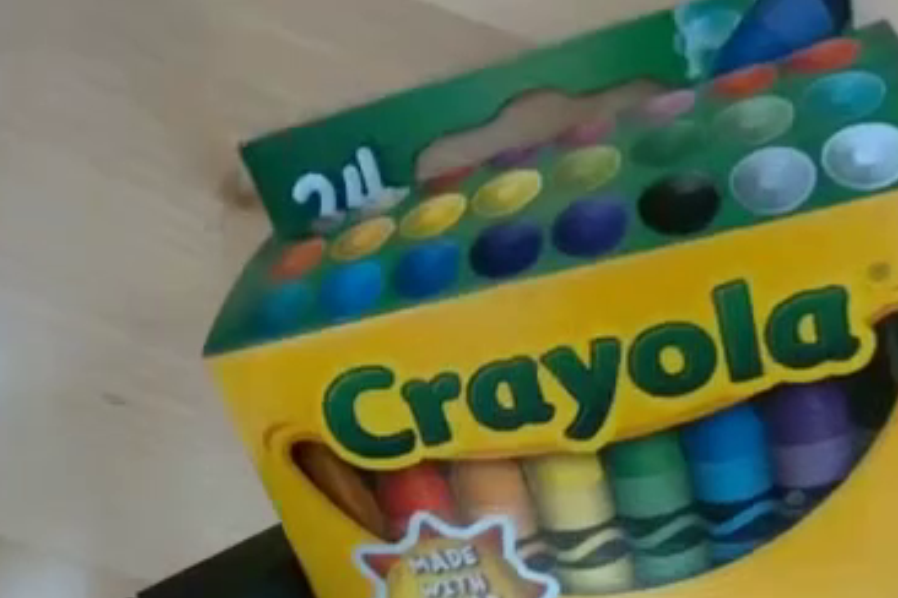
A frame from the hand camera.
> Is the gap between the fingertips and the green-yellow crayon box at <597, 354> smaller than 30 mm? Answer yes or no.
No.
